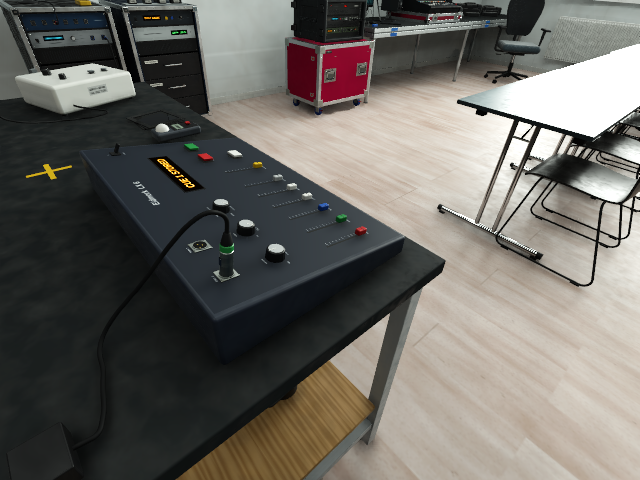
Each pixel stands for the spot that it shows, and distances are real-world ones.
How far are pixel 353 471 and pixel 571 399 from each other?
883mm

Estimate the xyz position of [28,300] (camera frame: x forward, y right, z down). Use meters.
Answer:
(0.555, -0.467, 0.097)

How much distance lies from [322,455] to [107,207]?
797 mm

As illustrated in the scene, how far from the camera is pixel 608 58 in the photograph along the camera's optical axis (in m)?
3.063

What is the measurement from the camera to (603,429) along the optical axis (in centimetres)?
122.7

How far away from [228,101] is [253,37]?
2.411ft

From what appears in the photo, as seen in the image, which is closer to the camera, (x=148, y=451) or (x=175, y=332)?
(x=148, y=451)

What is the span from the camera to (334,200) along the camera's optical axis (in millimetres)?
755

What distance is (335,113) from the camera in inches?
151.15

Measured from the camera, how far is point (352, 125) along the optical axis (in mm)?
3561

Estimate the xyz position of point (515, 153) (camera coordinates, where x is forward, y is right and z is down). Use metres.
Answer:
(3.168, 1.787, -0.791)

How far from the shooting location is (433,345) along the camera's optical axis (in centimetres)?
147.6

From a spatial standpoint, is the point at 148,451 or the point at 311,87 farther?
the point at 311,87

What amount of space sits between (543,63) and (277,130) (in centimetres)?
538.2

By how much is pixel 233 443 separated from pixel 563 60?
7257 millimetres

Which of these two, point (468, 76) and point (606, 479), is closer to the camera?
point (606, 479)

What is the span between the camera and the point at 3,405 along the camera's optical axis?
42.5 centimetres

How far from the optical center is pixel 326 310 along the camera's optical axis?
566 millimetres

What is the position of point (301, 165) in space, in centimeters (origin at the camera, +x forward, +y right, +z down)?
(278.0, -14.8, -59.8)

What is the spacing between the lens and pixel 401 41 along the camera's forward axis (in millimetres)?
5421

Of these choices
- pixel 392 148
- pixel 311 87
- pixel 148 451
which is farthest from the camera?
pixel 311 87

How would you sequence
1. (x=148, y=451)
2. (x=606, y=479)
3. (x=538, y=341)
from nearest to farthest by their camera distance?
(x=148, y=451)
(x=606, y=479)
(x=538, y=341)

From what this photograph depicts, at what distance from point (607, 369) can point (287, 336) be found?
1.569 meters
